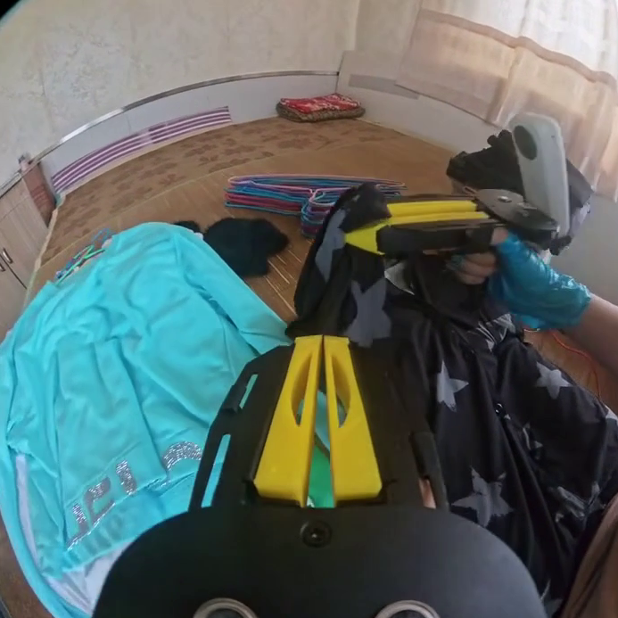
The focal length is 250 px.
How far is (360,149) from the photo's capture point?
3.738ft

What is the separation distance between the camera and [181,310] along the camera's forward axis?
36.5 cm

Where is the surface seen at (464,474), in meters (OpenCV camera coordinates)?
(0.213, 0.225, 0.256)

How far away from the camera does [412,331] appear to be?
16.05 inches

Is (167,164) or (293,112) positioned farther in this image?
(293,112)

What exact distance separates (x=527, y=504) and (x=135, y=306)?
69.0 centimetres

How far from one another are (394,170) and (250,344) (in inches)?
39.08

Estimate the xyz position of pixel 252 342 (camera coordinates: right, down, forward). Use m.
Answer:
(-0.082, 0.048, 0.359)

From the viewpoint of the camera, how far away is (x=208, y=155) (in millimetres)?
1141

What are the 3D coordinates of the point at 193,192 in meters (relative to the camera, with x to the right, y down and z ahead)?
(-0.435, -0.442, 0.845)

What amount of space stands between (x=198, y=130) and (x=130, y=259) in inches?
66.88

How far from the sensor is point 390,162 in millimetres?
1030

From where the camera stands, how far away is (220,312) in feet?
1.251

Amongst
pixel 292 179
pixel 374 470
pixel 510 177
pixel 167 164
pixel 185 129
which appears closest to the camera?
pixel 374 470

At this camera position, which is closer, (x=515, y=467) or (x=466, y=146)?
(x=515, y=467)

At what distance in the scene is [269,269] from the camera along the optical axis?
543mm

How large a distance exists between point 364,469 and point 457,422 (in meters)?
0.350

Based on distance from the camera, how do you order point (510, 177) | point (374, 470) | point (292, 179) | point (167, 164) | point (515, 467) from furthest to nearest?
point (167, 164) > point (292, 179) > point (510, 177) > point (515, 467) > point (374, 470)

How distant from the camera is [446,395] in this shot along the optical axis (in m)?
0.339

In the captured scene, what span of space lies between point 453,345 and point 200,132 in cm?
206.4

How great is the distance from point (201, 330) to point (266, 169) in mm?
840

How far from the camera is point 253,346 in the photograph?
361 millimetres

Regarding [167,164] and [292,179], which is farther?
[167,164]
